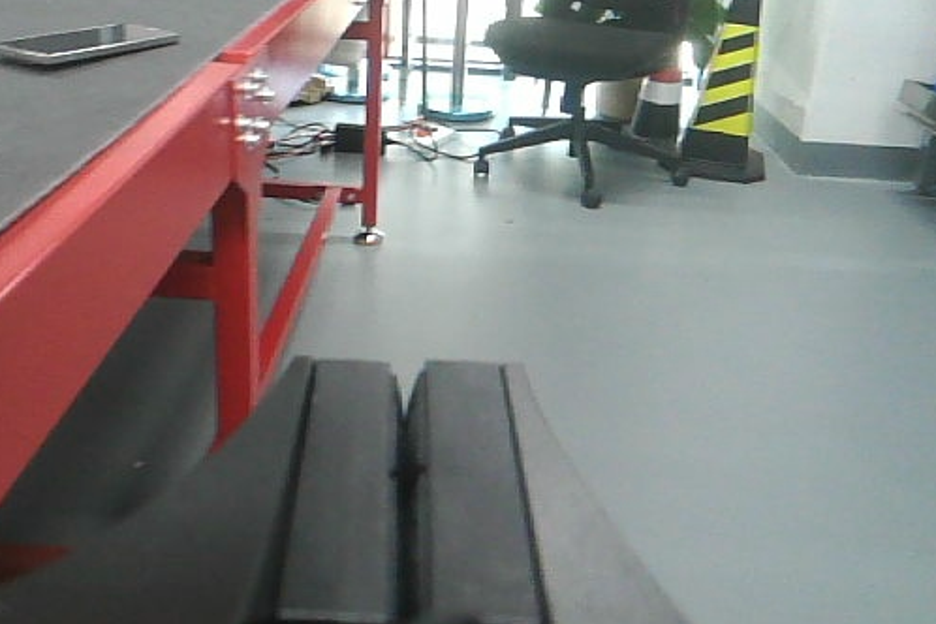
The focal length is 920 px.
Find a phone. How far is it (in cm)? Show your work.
Position in the image: (55, 49)
Edge pixels: (0, 57), (167, 31)
Apparent size = √((167 − 0)² + (57 − 31)²) = 169 px
Real size ≈ 16.0 cm
Distance from the camera = focal length × real size ÷ apparent size = 920 × 16.0 ÷ 169 = 87.1 cm
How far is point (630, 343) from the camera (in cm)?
195.1
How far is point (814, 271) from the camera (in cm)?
232.3
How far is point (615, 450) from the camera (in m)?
1.603
